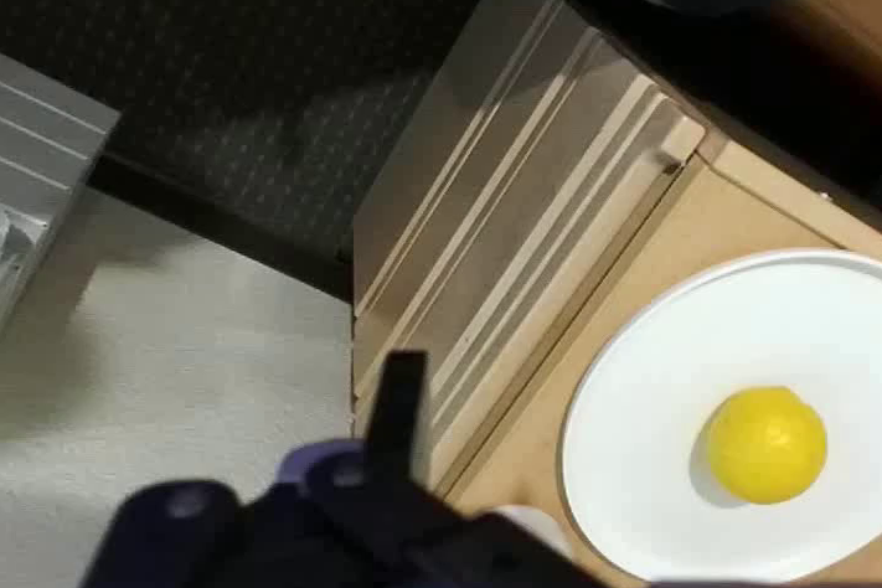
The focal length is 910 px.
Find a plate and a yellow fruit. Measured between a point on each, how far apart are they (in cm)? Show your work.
Plate: at (772, 324), depth ≈ 55.3 cm
Yellow fruit: at (766, 444), depth ≈ 56.0 cm
Difference across the image ≈ 7.5 cm
Depth difference = 56.0 - 55.3 = 0.7 cm
Total distance = √(difference across the image² + depth difference²) = √(7.5² + 0.7²) = 7.5 cm
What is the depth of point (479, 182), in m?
0.805
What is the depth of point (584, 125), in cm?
63.9
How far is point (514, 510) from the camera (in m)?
0.585
